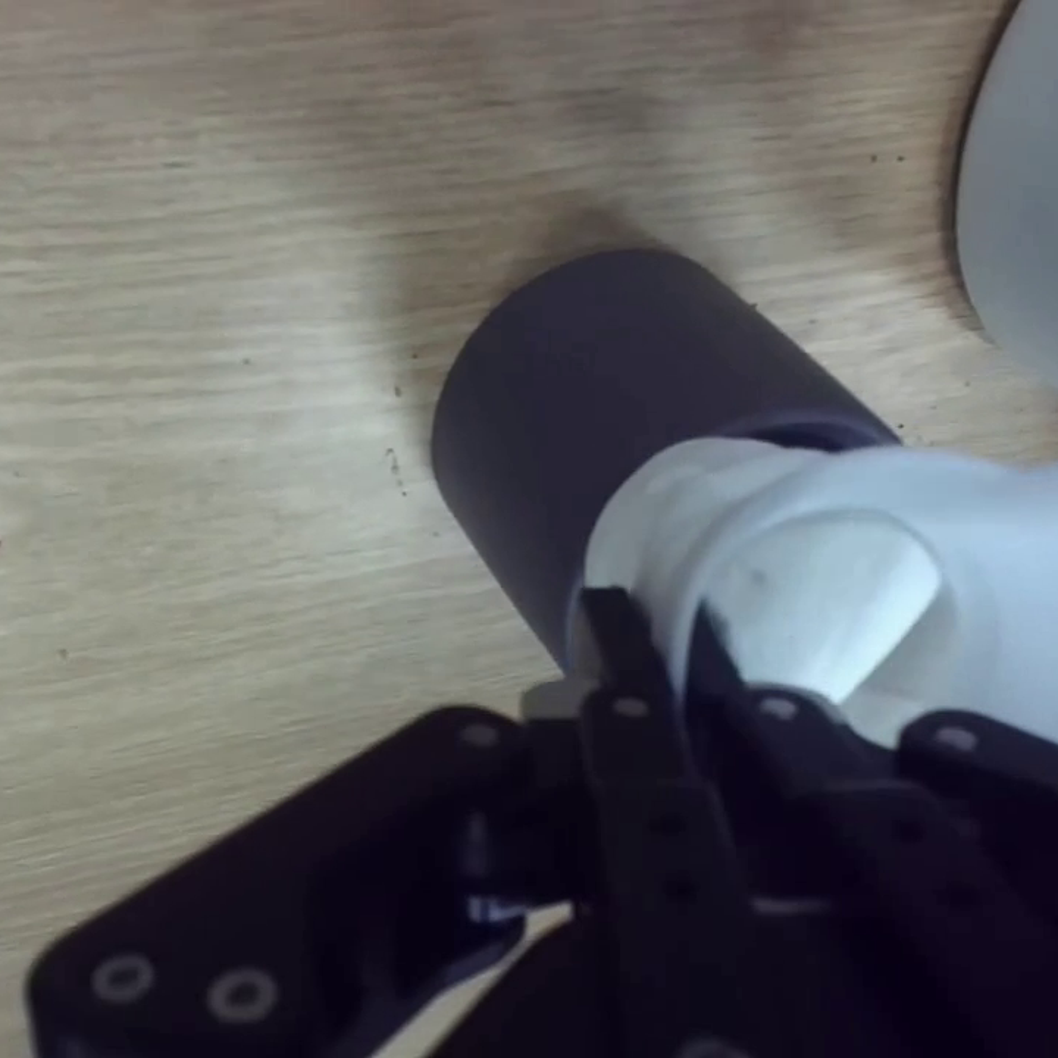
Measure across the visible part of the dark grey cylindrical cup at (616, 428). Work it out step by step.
True span ≈ 8.6 cm
Edges: (466, 534), (769, 322)
Span in the image = sqrt((769 - 466)^2 + (534 - 322)^2) = 370 px
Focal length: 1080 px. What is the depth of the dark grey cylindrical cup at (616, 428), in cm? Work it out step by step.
Distance = focal length * true span / span in the image = 1080 * 8.6 / 370 = 25.1 cm
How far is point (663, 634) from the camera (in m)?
0.151
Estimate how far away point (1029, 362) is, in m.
0.294
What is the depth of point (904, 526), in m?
0.166
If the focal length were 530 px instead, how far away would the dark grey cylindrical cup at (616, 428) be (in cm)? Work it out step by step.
Distance = focal length * true span / span in the image = 530 * 8.6 / 370 = 12.3 cm
